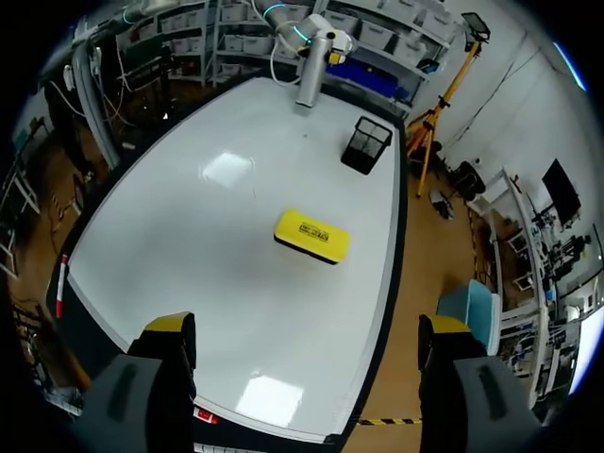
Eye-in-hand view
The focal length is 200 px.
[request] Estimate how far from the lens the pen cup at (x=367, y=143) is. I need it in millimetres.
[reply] I'd say 364 mm.
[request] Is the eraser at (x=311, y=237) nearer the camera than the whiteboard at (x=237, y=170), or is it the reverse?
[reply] It's the eraser.
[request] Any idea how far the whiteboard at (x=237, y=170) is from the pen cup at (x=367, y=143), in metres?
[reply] About 0.264 m apart.
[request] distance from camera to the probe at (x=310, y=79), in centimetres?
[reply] Close to 36.6 cm.
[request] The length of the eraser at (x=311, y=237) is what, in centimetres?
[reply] close to 11.3 cm
